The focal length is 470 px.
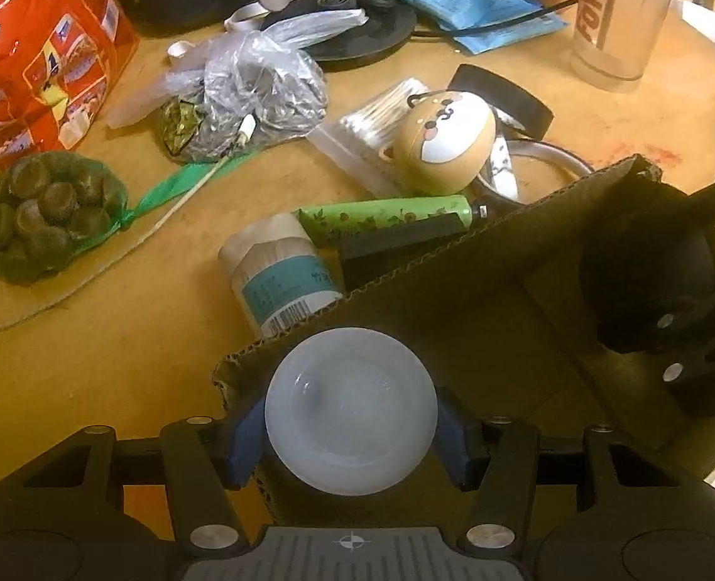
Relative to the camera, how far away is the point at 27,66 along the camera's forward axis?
0.846ft

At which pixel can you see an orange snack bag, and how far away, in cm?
(4, 43), 22.8 cm

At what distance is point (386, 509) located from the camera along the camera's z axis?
0.644 ft

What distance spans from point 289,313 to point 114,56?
34.4 cm

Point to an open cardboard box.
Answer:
(450, 281)

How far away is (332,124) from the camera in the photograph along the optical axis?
1.016 feet

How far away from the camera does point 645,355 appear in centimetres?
22.3

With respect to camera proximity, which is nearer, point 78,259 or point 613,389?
point 613,389

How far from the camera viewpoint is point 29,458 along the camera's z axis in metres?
0.224

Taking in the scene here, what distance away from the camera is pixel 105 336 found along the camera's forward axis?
0.263m

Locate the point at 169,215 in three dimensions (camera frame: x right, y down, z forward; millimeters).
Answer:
(-129, -51, 300)

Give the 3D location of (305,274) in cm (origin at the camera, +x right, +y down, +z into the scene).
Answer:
(-2.4, -0.7, 21.8)

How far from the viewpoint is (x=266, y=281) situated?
0.714 ft

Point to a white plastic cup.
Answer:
(350, 411)

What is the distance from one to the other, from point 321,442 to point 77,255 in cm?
26.1

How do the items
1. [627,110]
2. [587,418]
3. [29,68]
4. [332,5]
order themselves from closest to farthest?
[587,418] → [29,68] → [627,110] → [332,5]

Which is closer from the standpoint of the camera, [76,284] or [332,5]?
[76,284]

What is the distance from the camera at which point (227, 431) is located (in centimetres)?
10.6

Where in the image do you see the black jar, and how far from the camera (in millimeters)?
(644,281), 169 millimeters

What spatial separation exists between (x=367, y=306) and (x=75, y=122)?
342mm

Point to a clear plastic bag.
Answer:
(255, 93)
